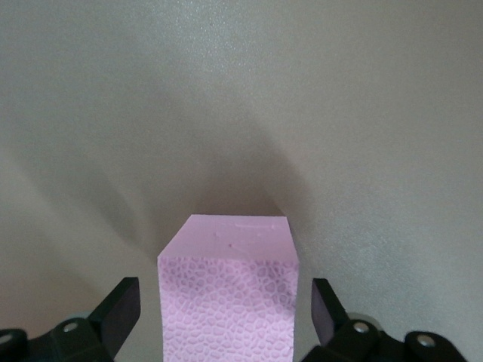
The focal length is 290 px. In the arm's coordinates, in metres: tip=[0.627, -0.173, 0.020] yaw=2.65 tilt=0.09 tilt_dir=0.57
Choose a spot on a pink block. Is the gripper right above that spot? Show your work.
Pink block: at (229, 268)
Going straight down, the gripper lands at: (225, 294)
Error right in the image ~ 0.007 m
Error up in the image ~ 0.034 m
Image right, in the arm's axes = (cos(yaw), sin(yaw)) = (cos(2.65), sin(2.65)) = (-0.882, 0.472)
Image up, in the arm's axes = (-sin(yaw), cos(yaw)) = (-0.472, -0.882)
Move = error right * image right + error up * image up = 0.007 * (-0.882, 0.472) + 0.034 * (-0.472, -0.882) = (-0.022, -0.027) m
New position = tip + move = (0.627, -0.173) + (-0.022, -0.027) = (0.605, -0.200) m
Length of the move = sqrt((-0.022)**2 + (-0.027)**2) = 0.035 m
Lined up (within 0.02 m)? 0.035 >= 0.02, so no
